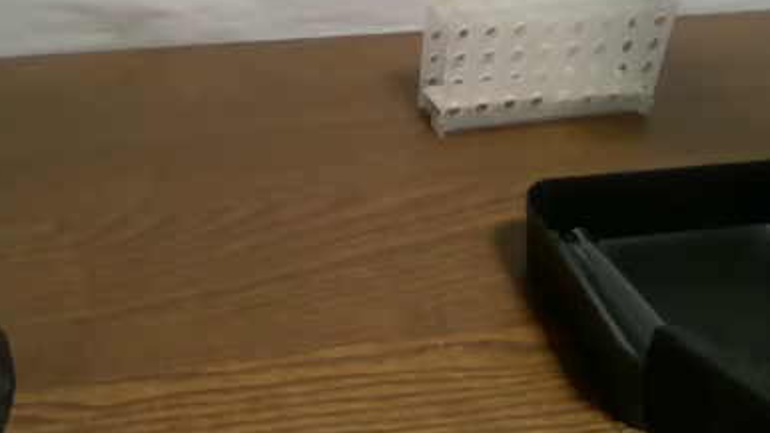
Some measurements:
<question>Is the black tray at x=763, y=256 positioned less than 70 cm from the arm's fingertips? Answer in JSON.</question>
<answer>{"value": true}</answer>
